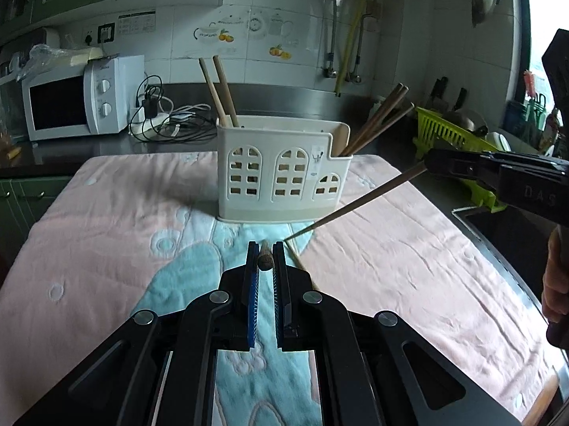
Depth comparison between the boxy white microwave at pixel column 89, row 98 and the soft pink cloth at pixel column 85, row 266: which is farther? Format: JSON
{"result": "boxy white microwave"}

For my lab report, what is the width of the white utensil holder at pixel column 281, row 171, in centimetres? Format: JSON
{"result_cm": 18.6}

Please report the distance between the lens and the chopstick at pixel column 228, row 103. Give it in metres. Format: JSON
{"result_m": 0.294}

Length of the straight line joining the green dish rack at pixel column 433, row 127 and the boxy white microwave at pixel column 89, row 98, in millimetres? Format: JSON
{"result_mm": 1108}

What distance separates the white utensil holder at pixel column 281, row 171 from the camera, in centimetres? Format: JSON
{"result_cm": 32.3}

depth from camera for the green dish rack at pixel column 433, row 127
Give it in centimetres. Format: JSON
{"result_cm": 67.3}

